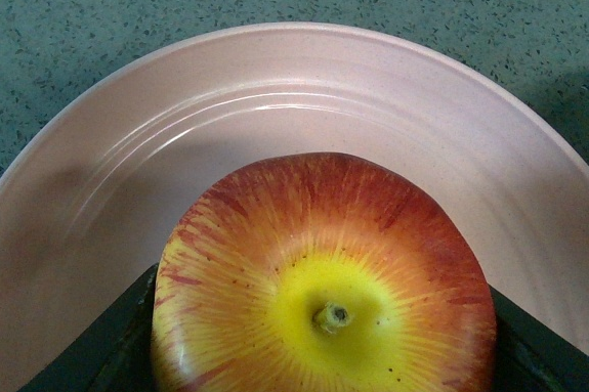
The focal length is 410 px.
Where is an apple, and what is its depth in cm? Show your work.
Pixel: (323, 291)
Opposite edges: (156, 288), (489, 288)
Size in pixels = 489 - 156 = 333 px
Physical size ≈ 6.1 cm
Distance = focal length × physical size / size in pixels = 410 × 6.1 / 333 = 7.5 cm
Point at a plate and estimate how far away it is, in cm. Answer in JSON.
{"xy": [139, 159], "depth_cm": 13.8}
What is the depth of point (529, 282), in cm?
12.8
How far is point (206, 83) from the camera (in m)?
0.14
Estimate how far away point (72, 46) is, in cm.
17.2
